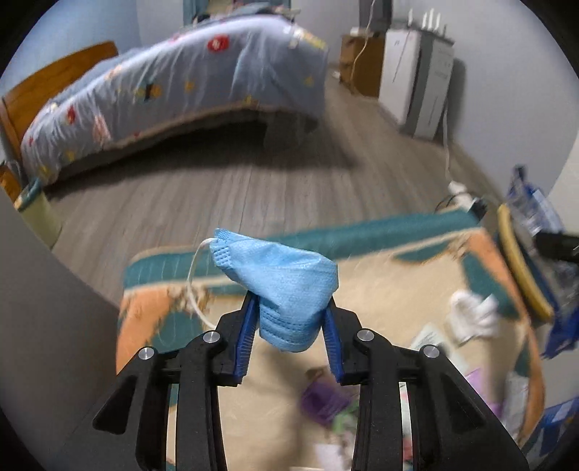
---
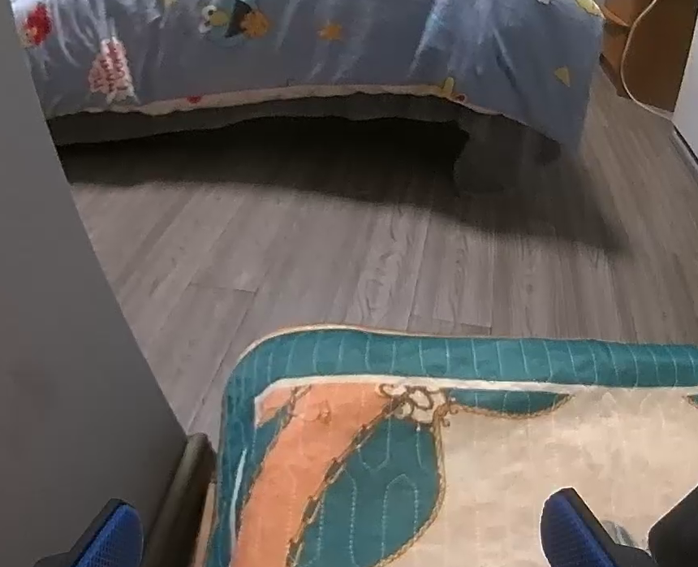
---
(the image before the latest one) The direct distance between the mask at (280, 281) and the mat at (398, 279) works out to 16.9 cm.
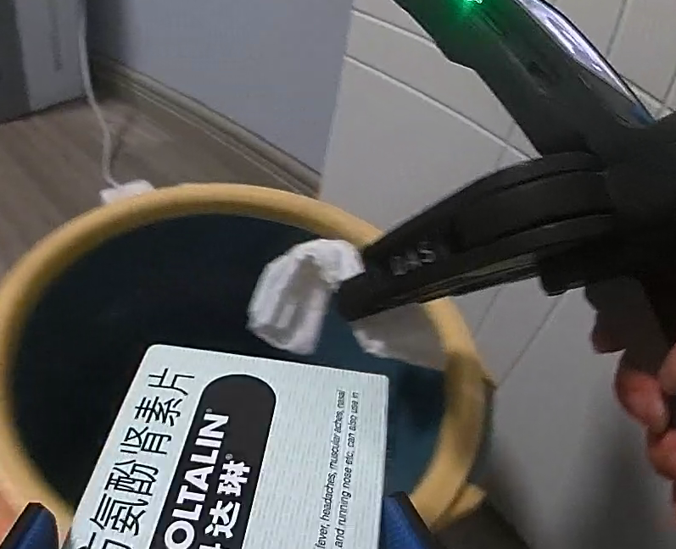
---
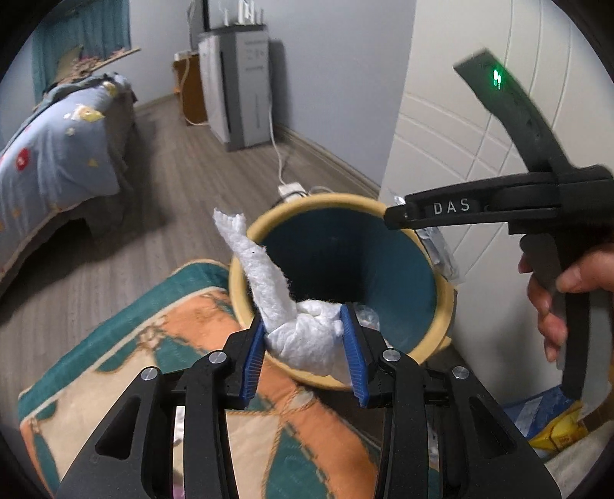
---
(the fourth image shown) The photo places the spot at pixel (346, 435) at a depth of 16.6 cm.
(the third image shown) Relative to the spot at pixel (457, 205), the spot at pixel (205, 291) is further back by 24.2 cm.
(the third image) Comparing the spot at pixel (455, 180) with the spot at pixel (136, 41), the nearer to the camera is the spot at pixel (455, 180).
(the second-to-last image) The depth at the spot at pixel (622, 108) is 10.9 cm.
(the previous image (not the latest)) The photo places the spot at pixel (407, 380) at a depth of 30.5 cm.
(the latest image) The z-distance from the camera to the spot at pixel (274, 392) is 18.9 cm.
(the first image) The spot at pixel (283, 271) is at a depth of 10.1 cm.
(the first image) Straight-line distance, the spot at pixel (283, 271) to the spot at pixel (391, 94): 130.0 cm.
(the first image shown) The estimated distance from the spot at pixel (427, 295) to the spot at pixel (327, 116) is 109.4 cm.
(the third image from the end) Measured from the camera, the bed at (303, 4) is 79.8 cm away.
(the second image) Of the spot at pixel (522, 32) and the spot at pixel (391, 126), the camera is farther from the spot at pixel (391, 126).
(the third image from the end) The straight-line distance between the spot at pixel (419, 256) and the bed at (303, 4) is 49.9 cm.
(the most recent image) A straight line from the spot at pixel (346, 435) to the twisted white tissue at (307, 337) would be 14.5 cm long.
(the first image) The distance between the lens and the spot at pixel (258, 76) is 54.1 cm.
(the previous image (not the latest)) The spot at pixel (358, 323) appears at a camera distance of 23.9 cm.
